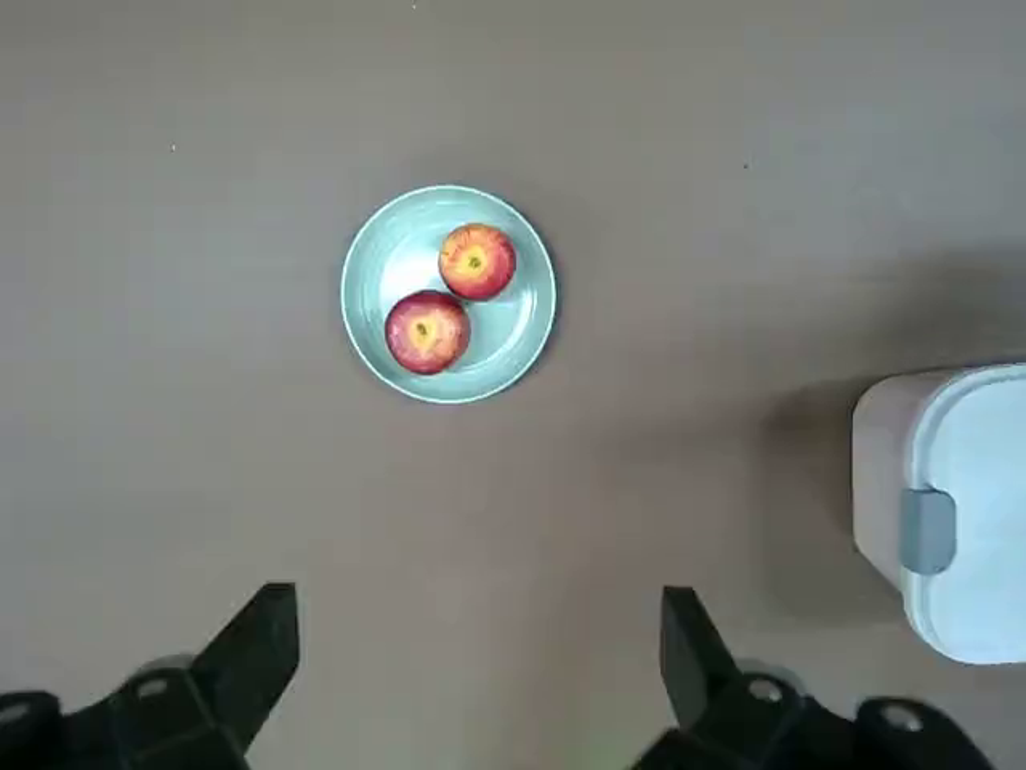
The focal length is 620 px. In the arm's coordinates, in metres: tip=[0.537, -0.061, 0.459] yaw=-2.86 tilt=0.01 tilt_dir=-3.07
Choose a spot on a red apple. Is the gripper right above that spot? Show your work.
Red apple: at (425, 324)
Going straight down, the gripper lands at: (512, 385)
Gap right in the image ≈ -0.074 m
Gap up in the image ≈ 0.061 m
Image right, in the arm's axes = (cos(yaw), sin(yaw)) = (cos(-2.86), sin(-2.86)) = (-0.961, -0.278)
Image up, in the arm's axes = (-sin(yaw), cos(yaw)) = (0.278, -0.961)
Move = gap right × image right + gap up × image up = -0.074 × (-0.961, -0.278) + 0.061 × (0.278, -0.961) = (0.088, -0.038) m
New position = tip + move = (0.537, -0.061) + (0.088, -0.038) = (0.625, -0.099) m
Distance to move = √(0.088² + (-0.038)²) = 0.096 m
Lined up (within 0.02 m)? 0.096 ≥ 0.02, so no
